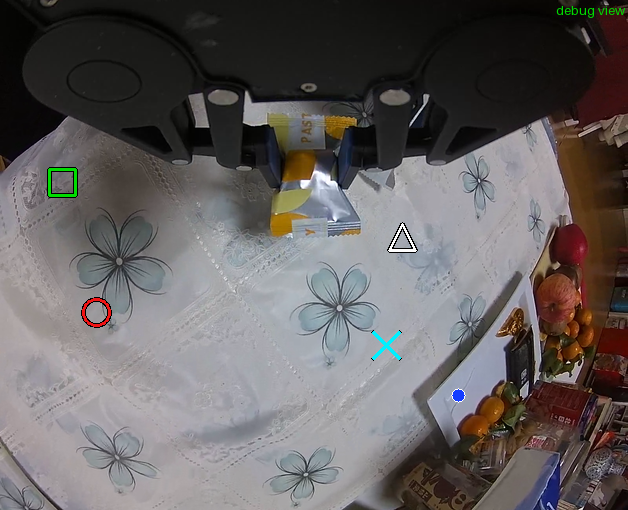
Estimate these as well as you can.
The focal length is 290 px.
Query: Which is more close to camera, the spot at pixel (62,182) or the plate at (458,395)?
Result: spot at pixel (62,182)
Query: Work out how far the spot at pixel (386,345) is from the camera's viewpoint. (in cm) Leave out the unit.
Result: 26.3
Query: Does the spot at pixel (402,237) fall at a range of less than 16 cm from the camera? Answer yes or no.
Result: no
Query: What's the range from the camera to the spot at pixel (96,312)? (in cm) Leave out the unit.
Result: 17.4
